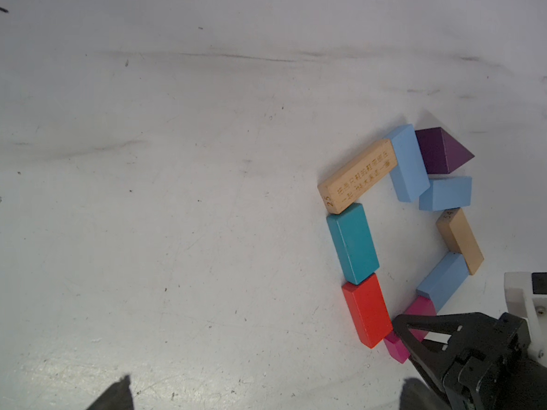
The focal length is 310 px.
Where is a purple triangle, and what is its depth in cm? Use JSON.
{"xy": [445, 155], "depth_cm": 28.0}
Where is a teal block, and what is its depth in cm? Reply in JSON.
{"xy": [350, 231], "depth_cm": 26.0}
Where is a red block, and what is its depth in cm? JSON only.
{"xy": [365, 300], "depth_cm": 27.8}
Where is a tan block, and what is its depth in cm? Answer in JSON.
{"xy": [340, 190], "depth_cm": 25.2}
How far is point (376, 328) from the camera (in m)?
0.288
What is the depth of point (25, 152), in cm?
17.0
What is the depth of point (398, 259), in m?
0.312
